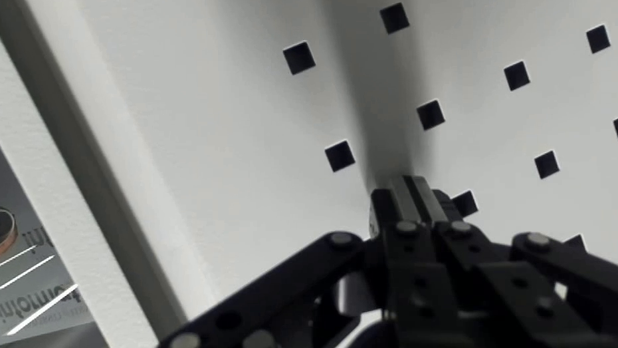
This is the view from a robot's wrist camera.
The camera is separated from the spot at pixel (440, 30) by 18.2cm.
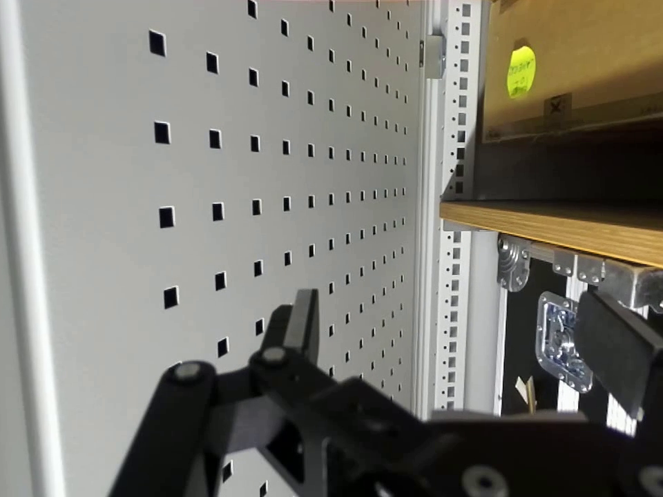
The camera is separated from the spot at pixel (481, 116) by 69.4cm.
